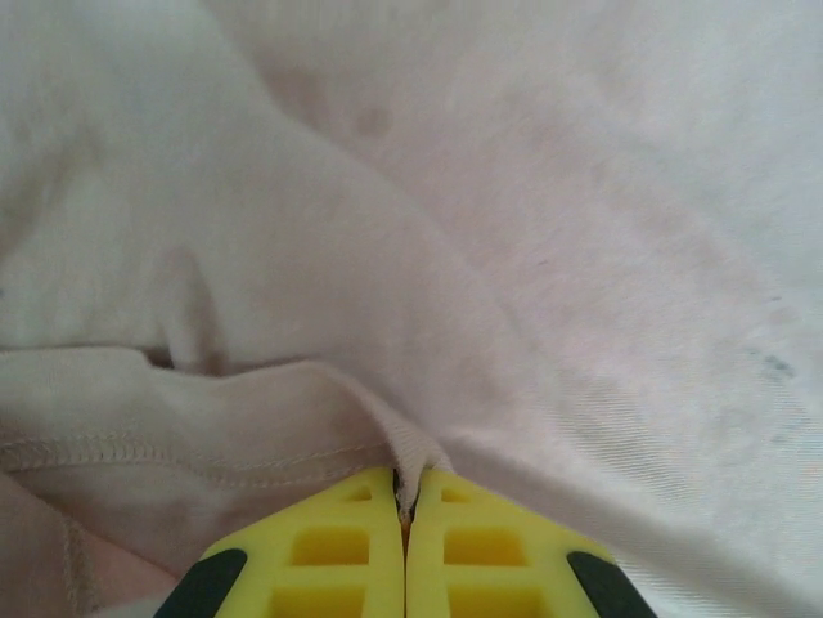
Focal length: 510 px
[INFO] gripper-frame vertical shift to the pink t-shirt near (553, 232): up 3.8 cm
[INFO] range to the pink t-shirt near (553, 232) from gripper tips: 6.5 cm
